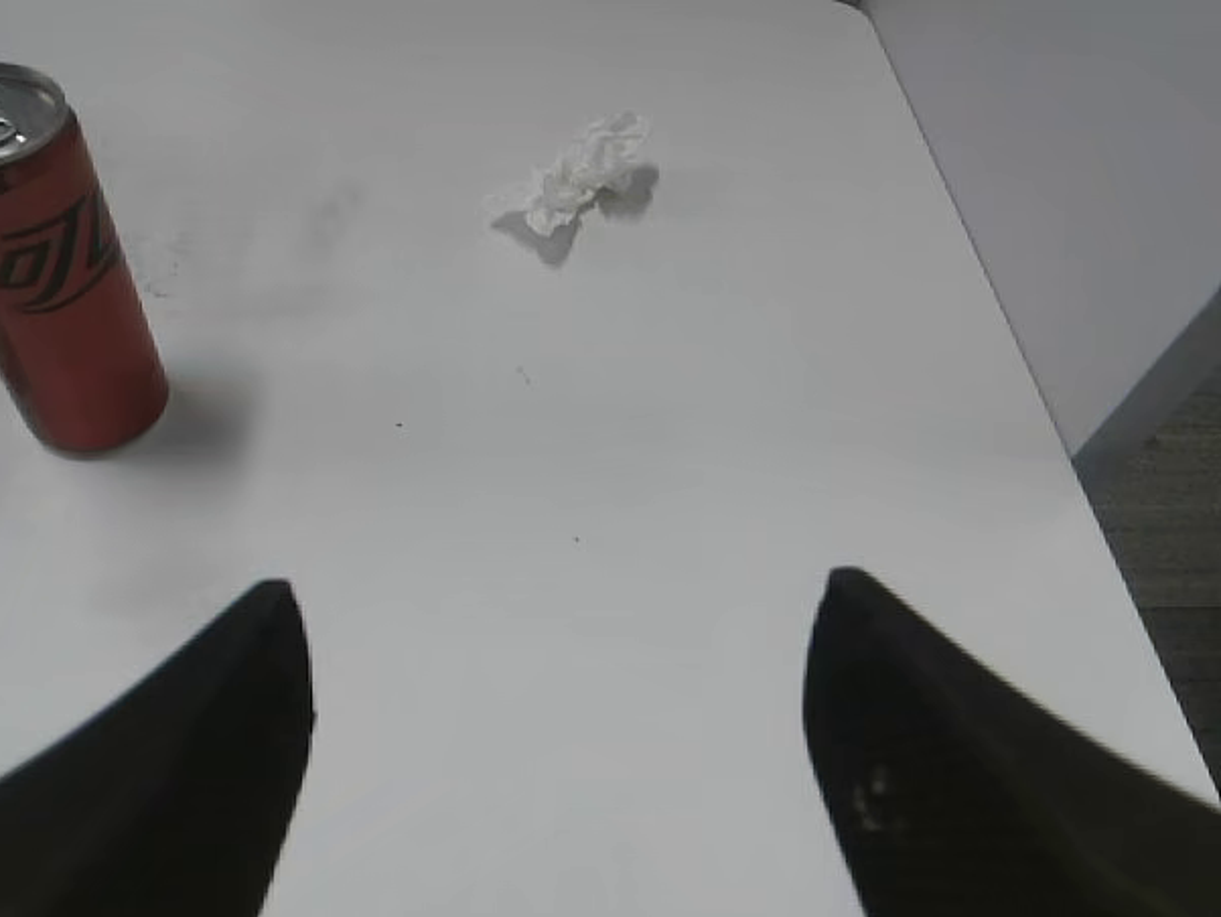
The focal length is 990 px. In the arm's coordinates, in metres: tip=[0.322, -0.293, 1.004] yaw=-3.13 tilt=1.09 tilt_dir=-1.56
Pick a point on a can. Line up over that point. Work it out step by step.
Can: at (15, 212)
Spot straight below the gripper: below the image
Error right in the image ≈ -0.160 m
Error up in the image ≈ 0.189 m
Image right, in the arm's axes = (cos(yaw), sin(yaw)) = (cos(-3.13), sin(-3.13)) = (-1.000, -0.012)
Image up, in the arm's axes = (-sin(yaw), cos(yaw)) = (0.012, -1.000)
Move = error right × image right + error up × image up = -0.160 × (-1.000, -0.012) + 0.189 × (0.012, -1.000) = (0.162, -0.187) m
Goal = tip + move = (0.322, -0.293) + (0.162, -0.187) = (0.484, -0.480) m
Length of the move = √(0.162² + (-0.187)²) = 0.247 m
Already lined up (within 0.02 m)? 0.247 ≥ 0.02, so no
